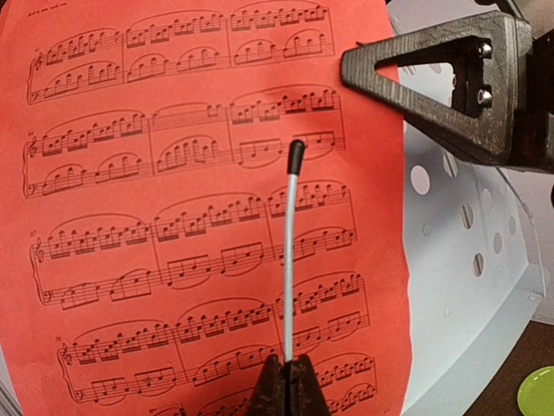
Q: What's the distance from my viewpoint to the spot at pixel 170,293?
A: Roughly 4.2 in.
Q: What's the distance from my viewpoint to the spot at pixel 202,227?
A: Roughly 4.4 in.
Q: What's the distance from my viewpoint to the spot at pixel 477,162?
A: Roughly 4.4 in.
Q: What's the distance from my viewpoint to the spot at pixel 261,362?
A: Roughly 4.7 in.
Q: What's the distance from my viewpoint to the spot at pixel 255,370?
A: Roughly 4.6 in.
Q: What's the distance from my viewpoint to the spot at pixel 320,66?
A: Roughly 4.6 in.
